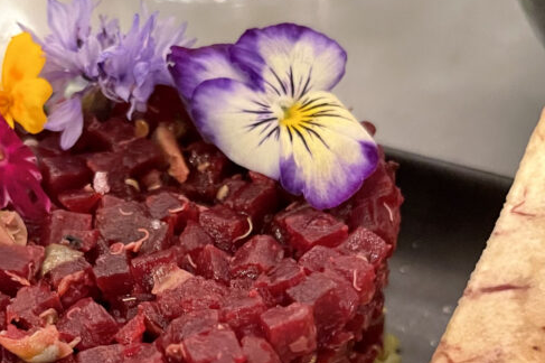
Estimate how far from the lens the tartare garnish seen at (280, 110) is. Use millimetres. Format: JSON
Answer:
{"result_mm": 220}
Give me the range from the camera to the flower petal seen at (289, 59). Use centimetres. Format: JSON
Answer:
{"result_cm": 22.5}
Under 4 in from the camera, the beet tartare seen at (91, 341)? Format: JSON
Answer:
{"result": false}
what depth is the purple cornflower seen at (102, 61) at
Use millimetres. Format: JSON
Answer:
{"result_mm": 226}
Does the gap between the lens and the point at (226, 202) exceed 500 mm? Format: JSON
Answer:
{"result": false}
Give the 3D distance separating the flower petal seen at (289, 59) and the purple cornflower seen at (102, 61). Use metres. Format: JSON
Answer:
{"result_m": 0.027}
